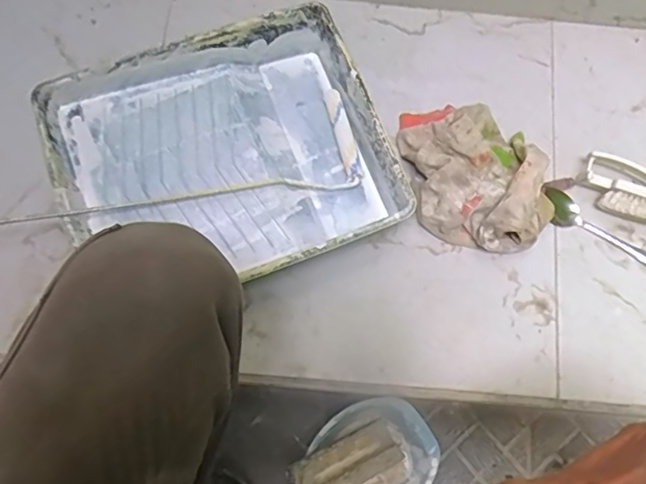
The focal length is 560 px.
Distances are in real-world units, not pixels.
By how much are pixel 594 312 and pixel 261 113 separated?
1.474ft

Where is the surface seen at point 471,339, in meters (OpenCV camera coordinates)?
(0.166, 0.109, 0.615)

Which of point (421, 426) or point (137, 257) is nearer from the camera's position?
point (137, 257)

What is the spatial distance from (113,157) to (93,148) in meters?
0.024

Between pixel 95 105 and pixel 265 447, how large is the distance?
440 millimetres

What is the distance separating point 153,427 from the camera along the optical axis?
33.4cm

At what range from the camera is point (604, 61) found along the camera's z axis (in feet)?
2.345

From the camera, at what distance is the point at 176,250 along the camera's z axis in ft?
1.114

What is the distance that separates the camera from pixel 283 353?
0.618 m

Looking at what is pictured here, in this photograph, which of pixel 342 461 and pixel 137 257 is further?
pixel 342 461

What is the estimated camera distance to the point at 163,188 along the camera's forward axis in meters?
0.635

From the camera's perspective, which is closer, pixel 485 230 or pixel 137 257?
pixel 137 257

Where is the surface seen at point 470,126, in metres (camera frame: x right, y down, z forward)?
(0.159, -0.125, 0.603)

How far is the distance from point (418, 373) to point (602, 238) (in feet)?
0.889

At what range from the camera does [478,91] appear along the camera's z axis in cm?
71.3

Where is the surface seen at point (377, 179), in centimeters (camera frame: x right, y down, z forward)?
(6.5, -7.3, 65.8)

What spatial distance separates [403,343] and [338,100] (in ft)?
0.975

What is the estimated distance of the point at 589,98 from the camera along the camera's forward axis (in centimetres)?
70.0

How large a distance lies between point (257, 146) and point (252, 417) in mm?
316

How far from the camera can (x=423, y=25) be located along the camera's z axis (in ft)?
2.397

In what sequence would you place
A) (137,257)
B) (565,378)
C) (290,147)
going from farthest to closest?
(290,147) → (565,378) → (137,257)

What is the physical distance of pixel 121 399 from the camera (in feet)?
1.061

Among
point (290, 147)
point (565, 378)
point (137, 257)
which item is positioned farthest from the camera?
point (290, 147)
